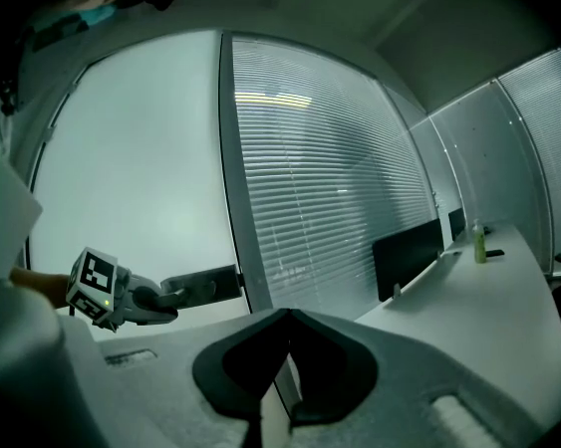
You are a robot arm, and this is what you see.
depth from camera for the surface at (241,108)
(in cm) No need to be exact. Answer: It's roughly 43 cm from the lens.
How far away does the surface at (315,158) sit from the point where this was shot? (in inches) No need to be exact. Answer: The camera is 20 in from the surface at (315,158).
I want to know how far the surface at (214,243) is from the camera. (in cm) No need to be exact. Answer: Looks like 37 cm.
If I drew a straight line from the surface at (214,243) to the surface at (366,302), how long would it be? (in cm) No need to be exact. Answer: Around 54 cm.
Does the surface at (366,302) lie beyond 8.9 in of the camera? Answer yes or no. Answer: Yes
